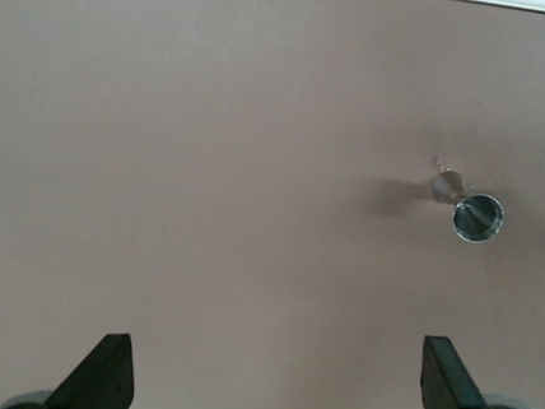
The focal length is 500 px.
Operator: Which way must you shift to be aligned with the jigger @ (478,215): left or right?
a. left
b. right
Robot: b
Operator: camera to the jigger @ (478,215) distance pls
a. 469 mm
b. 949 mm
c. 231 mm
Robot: a
